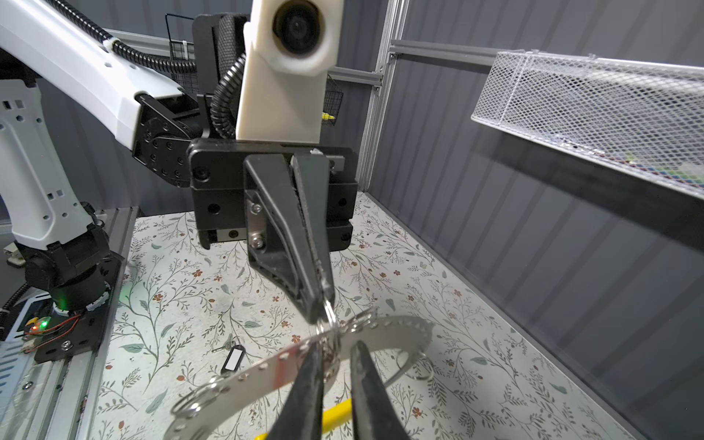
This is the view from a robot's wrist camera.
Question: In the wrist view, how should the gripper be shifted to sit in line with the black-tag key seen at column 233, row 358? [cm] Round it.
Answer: 16 centimetres left, 28 centimetres down

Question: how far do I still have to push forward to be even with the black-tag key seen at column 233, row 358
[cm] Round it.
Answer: 19 centimetres

